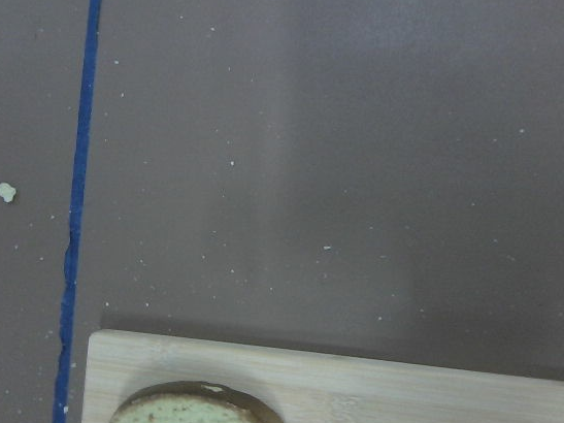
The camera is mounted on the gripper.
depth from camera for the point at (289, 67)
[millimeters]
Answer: 302 millimeters
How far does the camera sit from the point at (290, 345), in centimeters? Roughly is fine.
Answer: 29 centimeters
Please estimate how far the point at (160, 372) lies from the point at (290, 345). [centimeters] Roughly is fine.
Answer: 8 centimeters
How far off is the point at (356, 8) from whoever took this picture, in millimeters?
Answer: 295 millimeters
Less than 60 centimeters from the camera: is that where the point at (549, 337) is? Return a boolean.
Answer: true
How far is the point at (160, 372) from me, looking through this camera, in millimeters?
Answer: 292 millimeters
